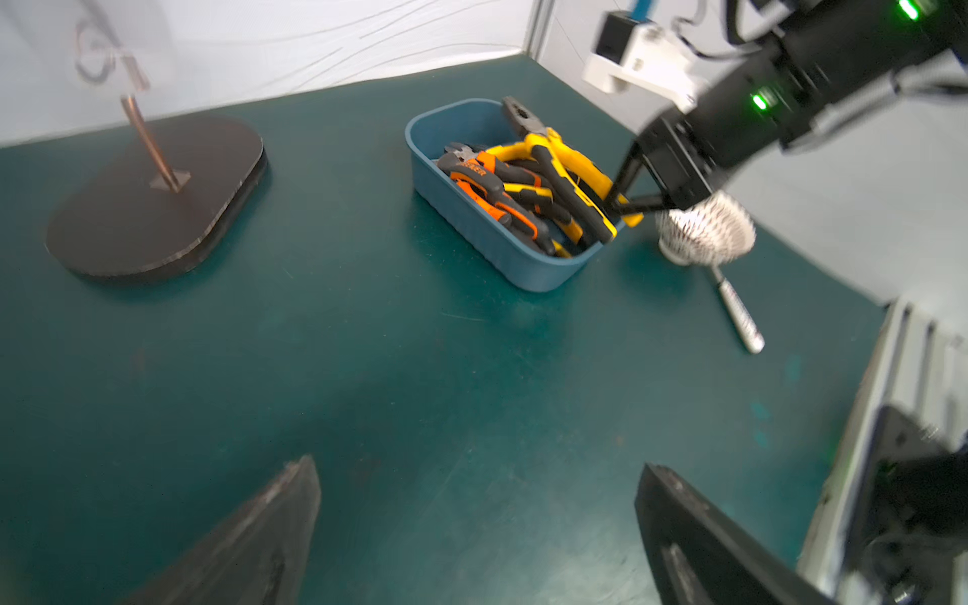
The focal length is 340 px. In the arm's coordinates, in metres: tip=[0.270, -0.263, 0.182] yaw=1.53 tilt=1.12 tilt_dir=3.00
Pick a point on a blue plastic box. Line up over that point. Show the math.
Blue plastic box: at (472, 122)
Going straight down, the gripper lands at: (426, 531)
Error right in the picture ≈ 0.019 m
Error up in the picture ≈ 0.410 m
Picture right, in the arm's axes = (cos(yaw), sin(yaw)) = (cos(1.53), sin(1.53)) = (0.041, 0.999)
Picture up, in the arm's axes = (-sin(yaw), cos(yaw)) = (-0.999, 0.041)
Move = error right × picture right + error up × picture up = 0.019 × (0.041, 0.999) + 0.410 × (-0.999, 0.041) = (-0.409, 0.036) m
Goal = tip + move = (0.270, -0.263) + (-0.409, 0.036) = (-0.139, -0.227) m
Distance to move = √((-0.409)² + 0.036²) = 0.411 m
Lined up before the move (within 0.02 m)? 0.411 ≥ 0.02, so no
